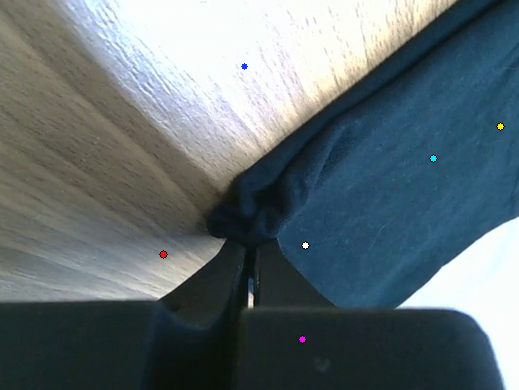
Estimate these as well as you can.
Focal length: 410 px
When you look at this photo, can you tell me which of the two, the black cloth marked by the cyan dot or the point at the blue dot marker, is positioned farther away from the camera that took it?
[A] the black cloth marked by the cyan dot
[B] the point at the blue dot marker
[A] the black cloth marked by the cyan dot
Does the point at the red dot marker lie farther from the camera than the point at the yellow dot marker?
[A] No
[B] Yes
[A] No
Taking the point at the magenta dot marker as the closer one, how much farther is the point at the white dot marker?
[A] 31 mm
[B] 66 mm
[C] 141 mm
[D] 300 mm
[C] 141 mm
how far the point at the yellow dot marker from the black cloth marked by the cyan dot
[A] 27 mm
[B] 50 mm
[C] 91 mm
[B] 50 mm
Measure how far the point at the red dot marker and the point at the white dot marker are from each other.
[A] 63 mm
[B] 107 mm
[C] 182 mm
[A] 63 mm
